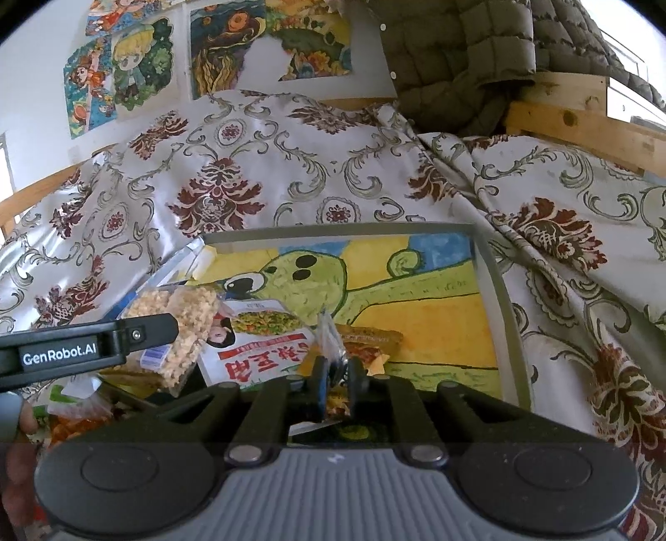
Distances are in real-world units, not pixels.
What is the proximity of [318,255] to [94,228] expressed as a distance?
42.2cm

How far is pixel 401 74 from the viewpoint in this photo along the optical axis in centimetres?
60.4

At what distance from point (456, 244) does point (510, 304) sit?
0.418 ft

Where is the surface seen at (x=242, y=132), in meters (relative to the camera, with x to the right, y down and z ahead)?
(-0.181, -0.302, 0.522)

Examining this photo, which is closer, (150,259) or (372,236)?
(372,236)

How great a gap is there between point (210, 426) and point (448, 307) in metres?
0.223

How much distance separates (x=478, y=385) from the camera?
180 mm

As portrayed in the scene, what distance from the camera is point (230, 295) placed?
0.318 m

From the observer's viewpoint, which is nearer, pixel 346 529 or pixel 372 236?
pixel 346 529

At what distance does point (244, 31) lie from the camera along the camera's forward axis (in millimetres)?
699

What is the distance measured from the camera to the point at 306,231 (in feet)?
1.178

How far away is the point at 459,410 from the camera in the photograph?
7.0 cm

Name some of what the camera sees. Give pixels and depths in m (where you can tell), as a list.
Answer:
- crinkled clear-and-yellow snack wrapper [331, 333]
- white printed snack packet [258, 346]: 0.208 m

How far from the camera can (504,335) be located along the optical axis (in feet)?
0.620

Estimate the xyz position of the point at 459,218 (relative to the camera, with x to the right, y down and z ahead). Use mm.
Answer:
(157, -90, 365)

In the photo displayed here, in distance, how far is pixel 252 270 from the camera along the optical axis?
13.84 inches

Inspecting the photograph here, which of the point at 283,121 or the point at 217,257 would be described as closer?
the point at 217,257

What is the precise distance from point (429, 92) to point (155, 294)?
0.661 metres
